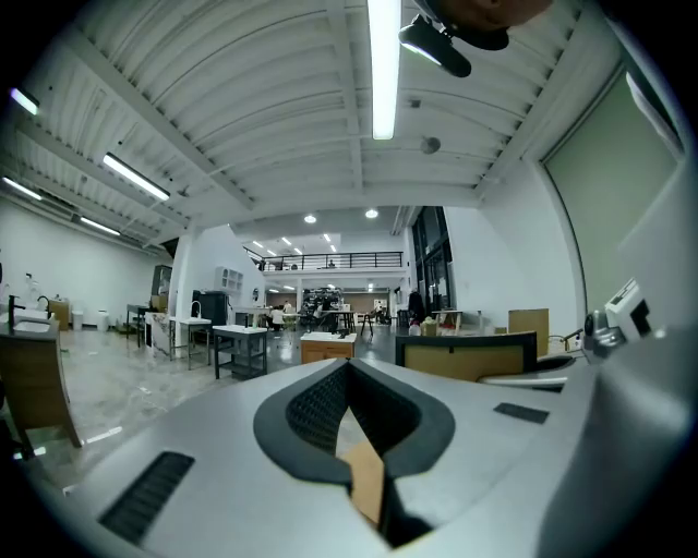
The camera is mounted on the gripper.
<question>Distance of the railed mezzanine at pixel (334,259) from the lens?</question>
<answer>5.7 meters</answer>
<question>Who is nearer to the camera, the spot at (304,338) or the spot at (460,328)?</question>
<answer>the spot at (304,338)</answer>
<question>depth of the spot at (346,280)</question>
<answer>5.8 meters</answer>
<question>distance camera the spot at (371,239)</question>
<answer>5.8 meters</answer>
